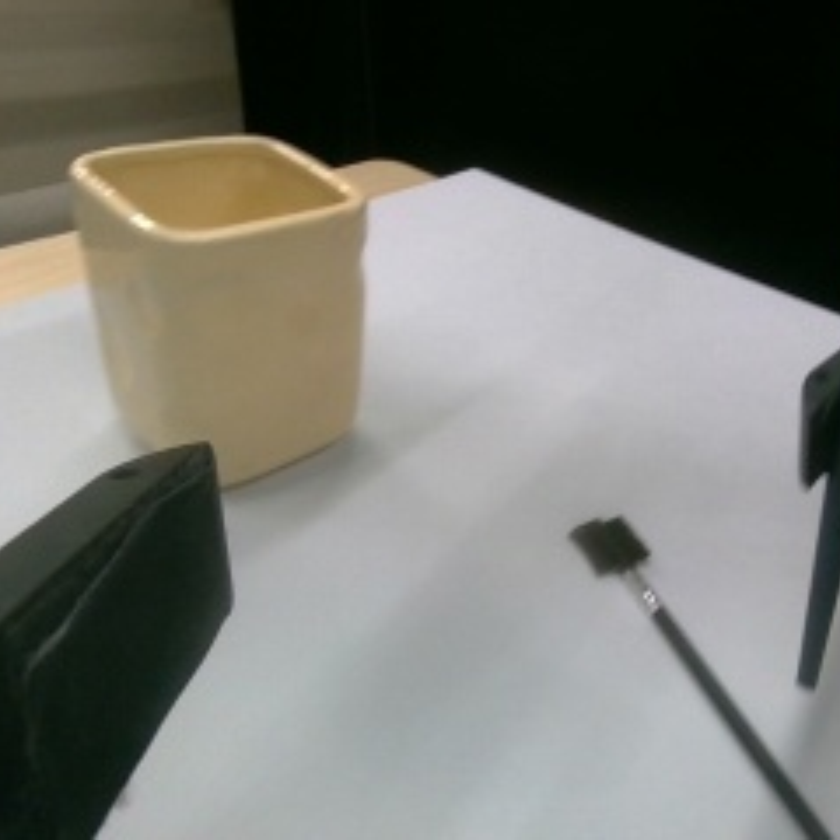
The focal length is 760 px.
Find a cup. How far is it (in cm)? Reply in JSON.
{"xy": [267, 341], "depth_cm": 26.6}
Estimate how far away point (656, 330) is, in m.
0.460
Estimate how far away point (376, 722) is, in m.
0.232
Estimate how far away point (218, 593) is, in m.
0.082
